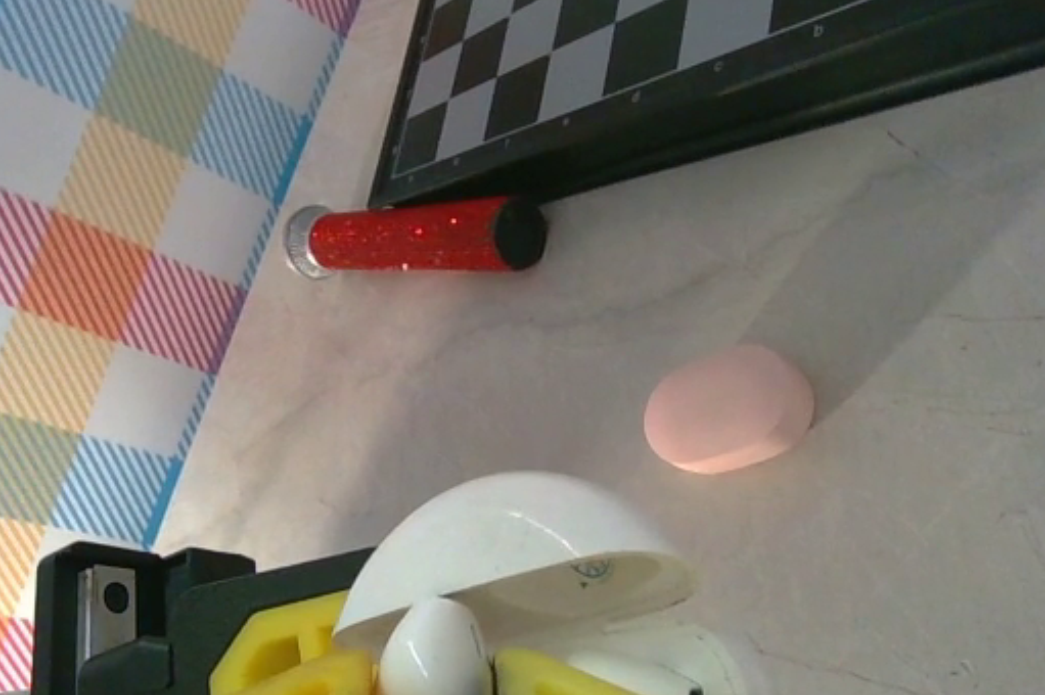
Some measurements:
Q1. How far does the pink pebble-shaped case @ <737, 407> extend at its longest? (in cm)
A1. 5.9

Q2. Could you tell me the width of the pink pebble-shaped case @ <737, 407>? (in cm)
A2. 4.1

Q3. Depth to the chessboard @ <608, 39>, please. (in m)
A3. 0.372

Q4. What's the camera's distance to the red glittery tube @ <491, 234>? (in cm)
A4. 40.3

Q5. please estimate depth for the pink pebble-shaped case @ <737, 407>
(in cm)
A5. 28.4

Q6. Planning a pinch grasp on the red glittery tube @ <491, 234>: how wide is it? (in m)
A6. 0.035

